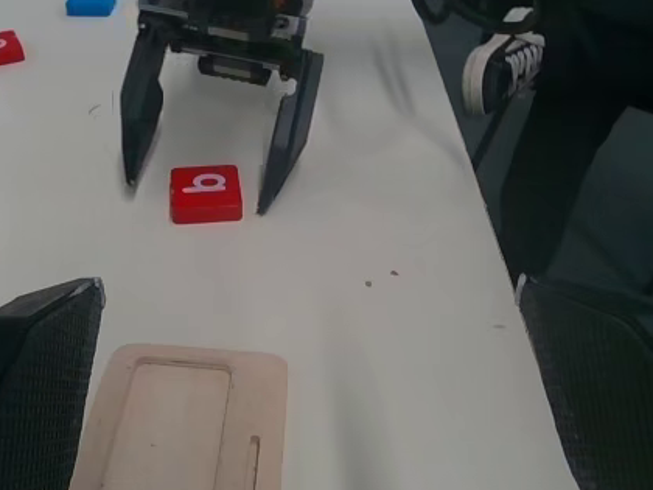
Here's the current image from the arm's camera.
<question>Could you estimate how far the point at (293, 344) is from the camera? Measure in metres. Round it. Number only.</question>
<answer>0.22</answer>
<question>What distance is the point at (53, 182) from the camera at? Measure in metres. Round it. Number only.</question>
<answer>0.27</answer>
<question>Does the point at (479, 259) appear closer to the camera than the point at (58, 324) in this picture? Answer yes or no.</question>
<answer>No</answer>
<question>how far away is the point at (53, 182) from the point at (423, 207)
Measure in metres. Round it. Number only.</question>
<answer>0.17</answer>
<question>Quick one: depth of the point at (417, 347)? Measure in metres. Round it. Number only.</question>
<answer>0.22</answer>
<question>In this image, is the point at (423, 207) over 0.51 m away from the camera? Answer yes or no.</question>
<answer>No</answer>
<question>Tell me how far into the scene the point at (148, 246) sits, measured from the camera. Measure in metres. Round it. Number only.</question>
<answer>0.25</answer>
